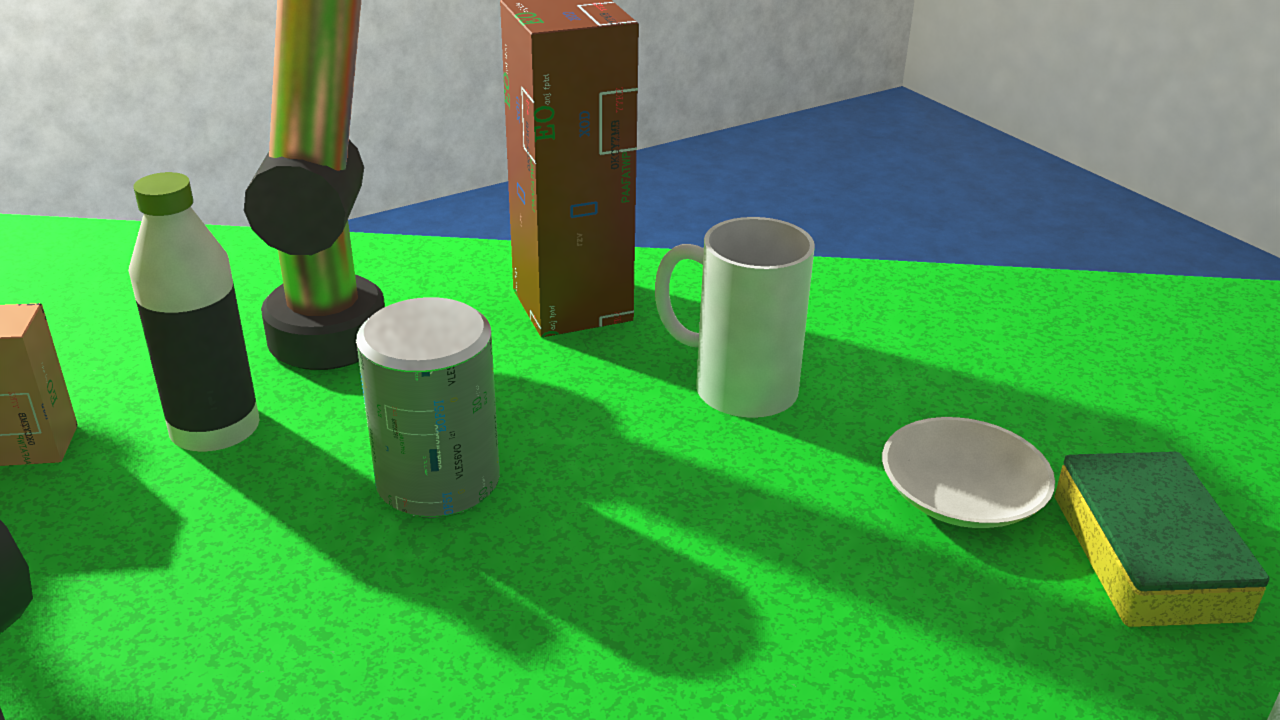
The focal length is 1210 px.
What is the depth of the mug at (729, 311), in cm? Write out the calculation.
True size ≈ 12.6 cm
Opposite edges: (719, 410), (740, 218)
Size in pixels = √((740 - 719)² + (410 - 218)²) = 193 px
Depth = focal length × true size / size in pixels = 1210 × 12.6 / 193 = 79.0 cm
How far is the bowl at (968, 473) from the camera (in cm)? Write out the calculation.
True size ≈ 9.9 cm
Opposite edges: (883, 456), (1053, 490)
Size in pixels = √((1053 - 883)² + (490 - 456)²) = 173 px
Depth = focal length × true size / size in pixels = 1210 × 9.9 / 173 = 69.2 cm
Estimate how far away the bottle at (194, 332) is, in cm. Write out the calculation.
True size ≈ 17.4 cm
Opposite edges: (156, 173), (222, 448)
Size in pixels = √((222 - 156)² + (448 - 173)²) = 283 px
Depth = focal length × true size / size in pixels = 1210 × 17.4 / 283 = 74.4 cm
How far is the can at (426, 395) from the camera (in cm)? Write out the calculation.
True size ≈ 12.6 cm
Opposite edges: (421, 298), (434, 517)
Size in pixels = √((434 - 421)² + (517 - 298)²) = 219 px
Depth = focal length × true size / size in pixels = 1210 × 12.6 / 219 = 69.6 cm
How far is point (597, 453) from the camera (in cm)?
75.7
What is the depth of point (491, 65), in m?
3.10
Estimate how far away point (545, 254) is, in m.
0.83
